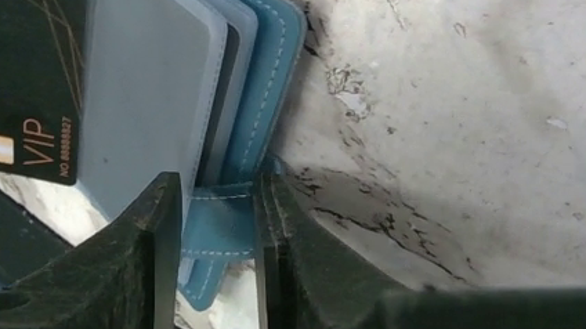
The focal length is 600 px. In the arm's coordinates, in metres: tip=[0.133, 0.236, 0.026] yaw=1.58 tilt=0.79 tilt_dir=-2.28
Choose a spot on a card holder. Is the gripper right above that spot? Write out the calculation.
Card holder: at (219, 220)
Where the gripper would land: (228, 178)
Gap right in the image: about -0.002 m
Gap up in the image: about -0.013 m
Image right, in the arm's axes = (cos(yaw), sin(yaw)) = (cos(1.58), sin(1.58)) = (-0.009, 1.000)
Image up, in the arm's axes = (-sin(yaw), cos(yaw)) = (-1.000, -0.009)
Move = gap right * image right + gap up * image up = -0.002 * (-0.009, 1.000) + (-0.013) * (-1.000, -0.009) = (0.013, -0.002) m
Goal = tip + move = (0.133, 0.236) + (0.013, -0.002) = (0.146, 0.234) m
Length of the move = sqrt(0.013^2 + (-0.002)^2) = 0.013 m
Lined up (within 0.02 m)? 0.013 < 0.02, so yes
